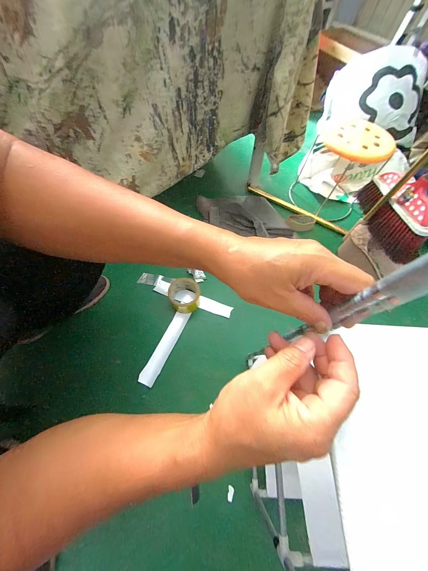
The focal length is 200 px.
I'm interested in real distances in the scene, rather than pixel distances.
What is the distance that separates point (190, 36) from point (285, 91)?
0.244 m

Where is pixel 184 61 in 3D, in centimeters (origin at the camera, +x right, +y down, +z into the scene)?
(-6.2, -46.5, 41.2)

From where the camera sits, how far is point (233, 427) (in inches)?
5.94

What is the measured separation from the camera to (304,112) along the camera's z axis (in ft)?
2.082

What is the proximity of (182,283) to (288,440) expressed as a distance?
52.1 centimetres

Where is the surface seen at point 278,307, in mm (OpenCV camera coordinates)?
(60, 20, 186)

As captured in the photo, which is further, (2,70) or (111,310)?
(111,310)

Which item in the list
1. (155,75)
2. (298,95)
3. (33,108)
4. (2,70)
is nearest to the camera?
(2,70)

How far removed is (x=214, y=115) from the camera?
1.786ft

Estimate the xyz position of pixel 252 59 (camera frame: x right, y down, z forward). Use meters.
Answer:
(0.091, -0.538, 0.472)

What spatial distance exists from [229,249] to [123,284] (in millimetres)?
567

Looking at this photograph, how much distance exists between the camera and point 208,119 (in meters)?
0.542

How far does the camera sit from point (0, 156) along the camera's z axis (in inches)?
6.39

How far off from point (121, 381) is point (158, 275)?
330mm

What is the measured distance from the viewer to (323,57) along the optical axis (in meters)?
1.088

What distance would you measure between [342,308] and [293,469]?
49.7 cm

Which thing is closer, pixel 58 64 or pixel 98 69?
pixel 58 64

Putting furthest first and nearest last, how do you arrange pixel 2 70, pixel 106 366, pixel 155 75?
pixel 106 366 > pixel 155 75 > pixel 2 70

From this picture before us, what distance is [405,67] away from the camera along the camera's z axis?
0.741 m

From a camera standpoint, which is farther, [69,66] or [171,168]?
[171,168]

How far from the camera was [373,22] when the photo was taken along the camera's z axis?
116.3cm

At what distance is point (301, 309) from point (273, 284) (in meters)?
0.036

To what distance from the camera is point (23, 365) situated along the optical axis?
47.4cm
